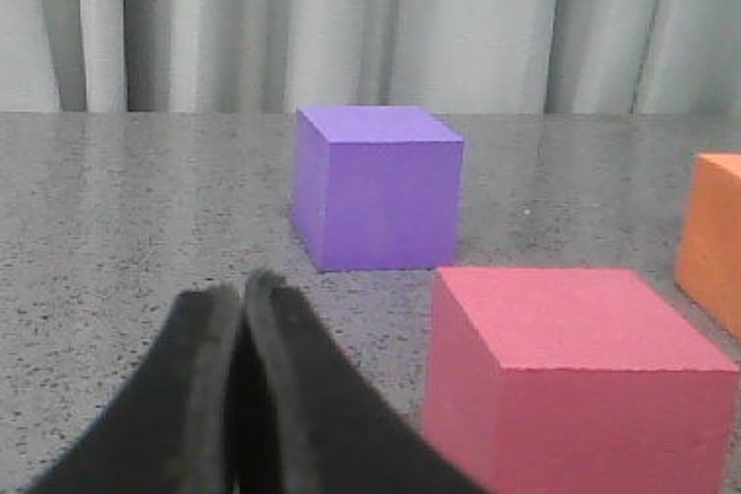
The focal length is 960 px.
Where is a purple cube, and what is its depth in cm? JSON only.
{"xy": [377, 193], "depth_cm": 41.3}
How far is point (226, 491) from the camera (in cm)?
9.0
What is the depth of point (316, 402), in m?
0.088
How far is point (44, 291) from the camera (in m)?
0.394
